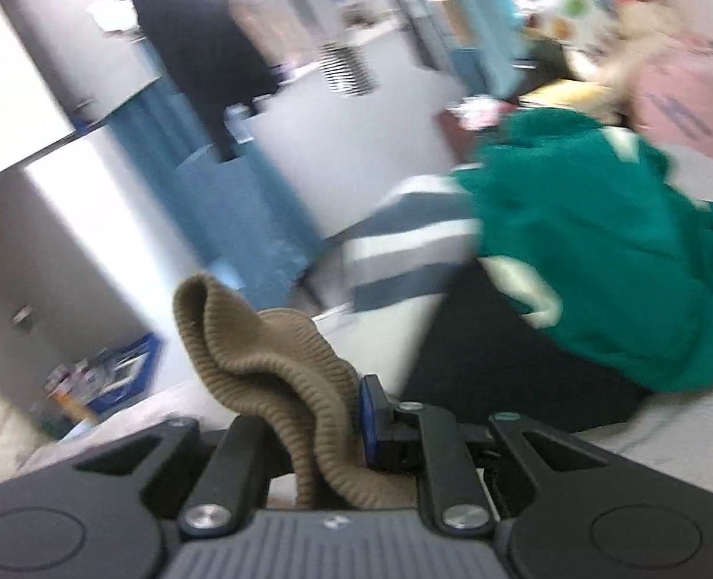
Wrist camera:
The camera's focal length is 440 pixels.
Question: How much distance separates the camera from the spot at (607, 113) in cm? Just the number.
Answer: 121.2

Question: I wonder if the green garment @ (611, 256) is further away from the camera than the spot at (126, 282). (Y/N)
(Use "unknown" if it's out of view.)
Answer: N.

